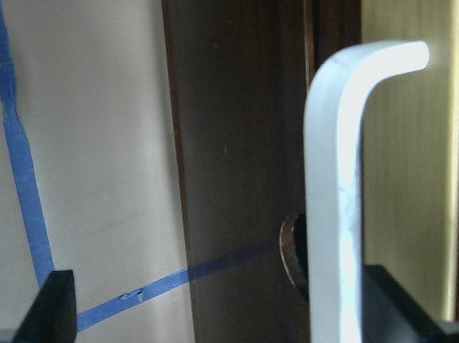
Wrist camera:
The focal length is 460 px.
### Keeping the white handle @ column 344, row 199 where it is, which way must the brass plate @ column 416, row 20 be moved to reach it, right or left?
left

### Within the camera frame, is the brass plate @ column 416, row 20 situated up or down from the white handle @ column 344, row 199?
up

